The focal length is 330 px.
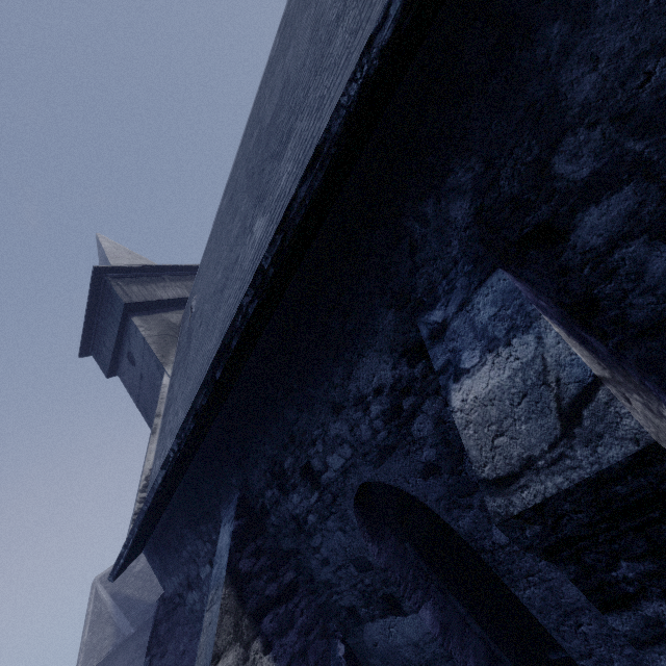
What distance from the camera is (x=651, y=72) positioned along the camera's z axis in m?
1.65

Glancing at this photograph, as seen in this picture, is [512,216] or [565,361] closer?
[565,361]

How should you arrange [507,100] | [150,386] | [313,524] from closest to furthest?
[507,100] < [313,524] < [150,386]

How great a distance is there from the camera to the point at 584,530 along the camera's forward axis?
48.9 inches

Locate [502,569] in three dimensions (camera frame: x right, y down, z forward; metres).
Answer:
(1.33, 1.86, 2.62)

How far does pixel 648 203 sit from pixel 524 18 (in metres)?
1.25

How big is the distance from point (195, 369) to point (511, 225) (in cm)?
548

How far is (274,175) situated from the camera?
4203 millimetres

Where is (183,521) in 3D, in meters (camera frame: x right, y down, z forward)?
(-2.63, 3.33, 5.86)

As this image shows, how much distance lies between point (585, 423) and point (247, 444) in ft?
12.6

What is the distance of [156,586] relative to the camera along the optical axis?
23344 millimetres

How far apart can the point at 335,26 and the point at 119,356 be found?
41.0ft

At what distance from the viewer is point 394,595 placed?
10.9 feet

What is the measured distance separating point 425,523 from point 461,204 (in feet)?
9.99

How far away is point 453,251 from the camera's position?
2354mm

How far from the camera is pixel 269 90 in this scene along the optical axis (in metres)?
6.52

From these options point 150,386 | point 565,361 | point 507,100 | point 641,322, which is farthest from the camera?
point 150,386

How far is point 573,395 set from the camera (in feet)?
4.31

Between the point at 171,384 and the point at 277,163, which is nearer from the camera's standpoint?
the point at 277,163

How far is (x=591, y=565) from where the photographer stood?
4.25 ft

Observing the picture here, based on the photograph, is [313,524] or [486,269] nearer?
[486,269]

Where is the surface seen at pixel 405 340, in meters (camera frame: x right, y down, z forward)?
(0.59, 0.06, 2.71)

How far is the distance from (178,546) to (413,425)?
5.88 m
